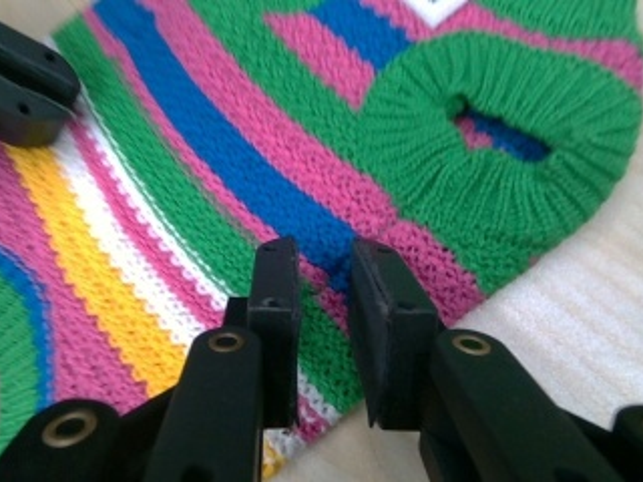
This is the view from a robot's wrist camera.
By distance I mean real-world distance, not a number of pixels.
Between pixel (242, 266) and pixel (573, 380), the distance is eight centimetres.
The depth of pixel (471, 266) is eleven centimetres.
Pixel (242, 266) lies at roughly eleven centimetres from the camera.
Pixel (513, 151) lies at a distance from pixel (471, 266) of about three centimetres.
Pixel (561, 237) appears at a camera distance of eleven centimetres.
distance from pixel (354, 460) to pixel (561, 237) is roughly seven centimetres
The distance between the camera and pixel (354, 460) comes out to eleven centimetres.
